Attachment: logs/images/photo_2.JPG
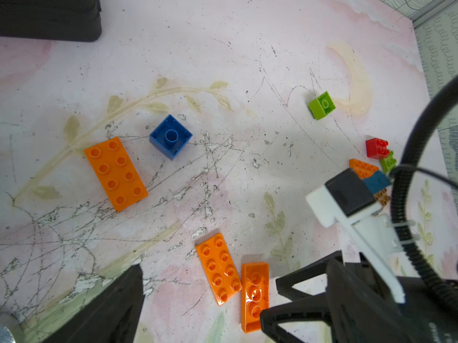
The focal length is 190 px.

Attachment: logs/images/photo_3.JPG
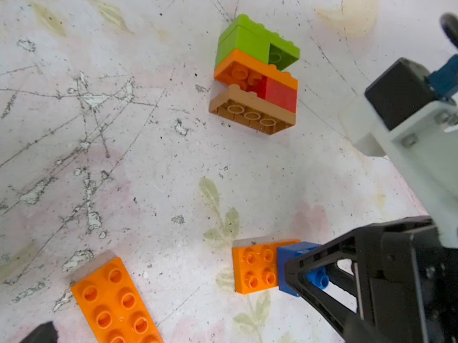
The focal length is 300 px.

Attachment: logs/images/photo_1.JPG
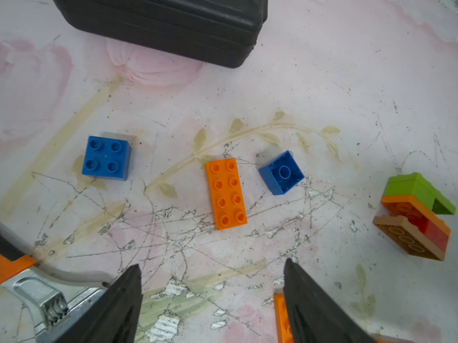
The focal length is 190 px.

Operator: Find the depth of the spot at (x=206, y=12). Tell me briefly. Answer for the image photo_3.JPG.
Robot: 10.1 in.
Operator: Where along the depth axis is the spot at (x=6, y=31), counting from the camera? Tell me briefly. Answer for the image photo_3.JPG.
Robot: Somewhere near 6.8 in.
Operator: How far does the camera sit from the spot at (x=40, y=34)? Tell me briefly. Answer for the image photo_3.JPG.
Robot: 7.2 in.
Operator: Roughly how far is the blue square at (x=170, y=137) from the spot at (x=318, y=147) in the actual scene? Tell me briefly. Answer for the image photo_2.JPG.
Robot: 9.4 in or so.
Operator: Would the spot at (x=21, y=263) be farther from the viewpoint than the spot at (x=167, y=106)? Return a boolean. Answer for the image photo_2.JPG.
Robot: False
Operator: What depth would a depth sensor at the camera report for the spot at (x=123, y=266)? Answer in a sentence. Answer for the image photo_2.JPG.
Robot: The camera is 7.5 in from the spot at (x=123, y=266).
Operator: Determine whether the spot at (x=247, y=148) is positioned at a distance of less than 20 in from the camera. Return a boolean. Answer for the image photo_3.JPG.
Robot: True
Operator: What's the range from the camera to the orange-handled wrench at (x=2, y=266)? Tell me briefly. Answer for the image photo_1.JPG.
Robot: 5.0 in, roughly.
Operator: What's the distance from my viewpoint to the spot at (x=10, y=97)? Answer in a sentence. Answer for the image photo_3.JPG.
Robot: I'd say 6.7 in.
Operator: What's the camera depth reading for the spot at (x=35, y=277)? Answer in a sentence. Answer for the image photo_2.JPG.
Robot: The camera is 6.6 in from the spot at (x=35, y=277).
